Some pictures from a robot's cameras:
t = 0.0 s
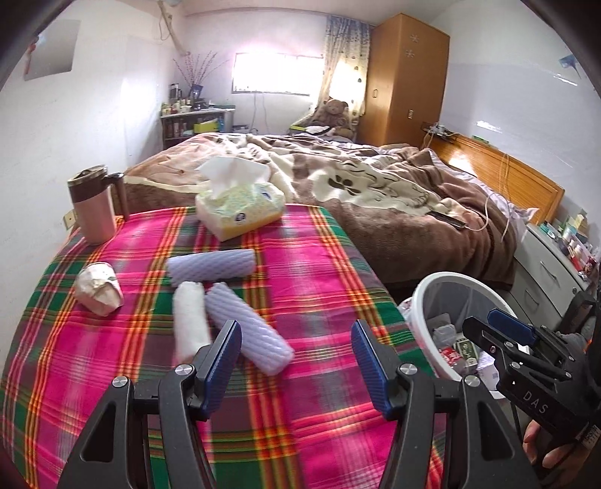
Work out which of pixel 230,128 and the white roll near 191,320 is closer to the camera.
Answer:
Looking at pixel 230,128 and the white roll near 191,320, the camera sits closer to the white roll near 191,320.
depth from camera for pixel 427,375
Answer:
Pixel 427,375 lies at roughly 2.8in from the camera.
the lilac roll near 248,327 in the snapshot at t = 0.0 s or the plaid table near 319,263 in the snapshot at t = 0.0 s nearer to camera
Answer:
Of the plaid table near 319,263 in the snapshot at t = 0.0 s and the lilac roll near 248,327 in the snapshot at t = 0.0 s, the one nearer the lens is the lilac roll.
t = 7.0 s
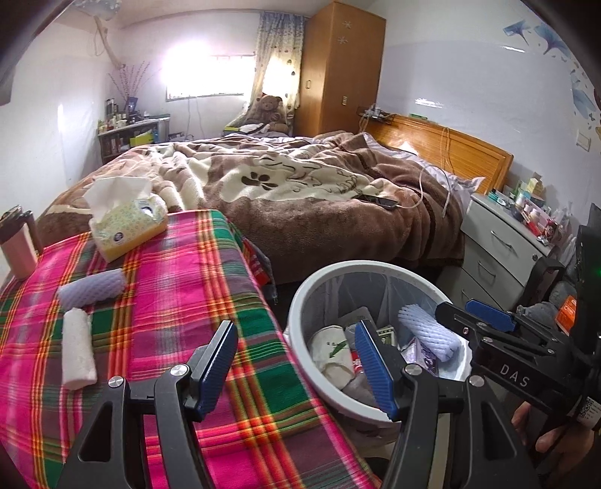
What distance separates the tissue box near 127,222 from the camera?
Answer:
The distance from the camera to the tissue box near 127,222 is 11.2in.
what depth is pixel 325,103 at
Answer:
The distance between the lens and pixel 325,103 is 64.4in.
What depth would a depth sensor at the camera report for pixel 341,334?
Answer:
The camera is separated from pixel 341,334 by 11.4in.
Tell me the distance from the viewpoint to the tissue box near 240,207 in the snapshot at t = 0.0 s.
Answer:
From the lens, the tissue box near 240,207 in the snapshot at t = 0.0 s is about 13.5in away.
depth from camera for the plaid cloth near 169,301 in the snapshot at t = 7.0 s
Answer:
Looking through the camera, the plaid cloth near 169,301 in the snapshot at t = 7.0 s is about 9.5in away.
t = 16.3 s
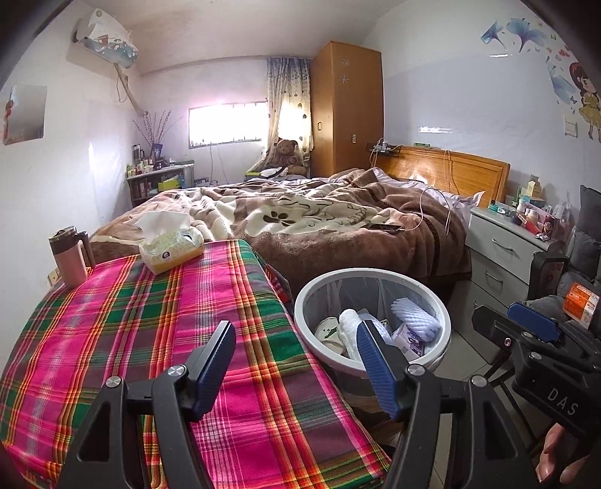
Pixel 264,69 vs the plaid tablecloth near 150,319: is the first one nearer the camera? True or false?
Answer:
False
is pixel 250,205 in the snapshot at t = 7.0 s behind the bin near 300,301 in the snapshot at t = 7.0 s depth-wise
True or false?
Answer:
True
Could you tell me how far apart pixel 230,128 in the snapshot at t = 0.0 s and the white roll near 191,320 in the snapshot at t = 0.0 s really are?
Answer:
The white roll near 191,320 in the snapshot at t = 0.0 s lies at a distance from pixel 230,128 in the snapshot at t = 0.0 s of about 100.4in.
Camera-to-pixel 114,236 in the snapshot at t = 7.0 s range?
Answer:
The photo places pixel 114,236 in the snapshot at t = 7.0 s at a depth of 10.4in.
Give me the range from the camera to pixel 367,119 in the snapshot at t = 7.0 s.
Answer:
Seen from the camera, pixel 367,119 in the snapshot at t = 7.0 s lies at a depth of 62.2in.
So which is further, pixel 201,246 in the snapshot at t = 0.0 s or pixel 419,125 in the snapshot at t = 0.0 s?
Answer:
Between pixel 201,246 in the snapshot at t = 0.0 s and pixel 419,125 in the snapshot at t = 0.0 s, the greater distance from the camera belongs to pixel 419,125 in the snapshot at t = 0.0 s.
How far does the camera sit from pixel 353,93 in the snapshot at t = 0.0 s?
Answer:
Looking through the camera, pixel 353,93 in the snapshot at t = 0.0 s is about 78.8in away.
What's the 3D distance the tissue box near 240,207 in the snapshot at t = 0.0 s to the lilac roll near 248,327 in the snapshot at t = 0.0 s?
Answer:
The 3D distance between the tissue box near 240,207 in the snapshot at t = 0.0 s and the lilac roll near 248,327 in the snapshot at t = 0.0 s comes to 8.2in.
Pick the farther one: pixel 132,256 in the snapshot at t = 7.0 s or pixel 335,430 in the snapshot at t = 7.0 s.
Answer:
Checking pixel 132,256 in the snapshot at t = 7.0 s against pixel 335,430 in the snapshot at t = 7.0 s, the farther from the camera turns out to be pixel 132,256 in the snapshot at t = 7.0 s.
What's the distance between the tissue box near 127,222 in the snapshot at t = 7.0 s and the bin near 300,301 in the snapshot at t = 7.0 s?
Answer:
Straight-line distance, the tissue box near 127,222 in the snapshot at t = 7.0 s to the bin near 300,301 in the snapshot at t = 7.0 s: 11.4in.
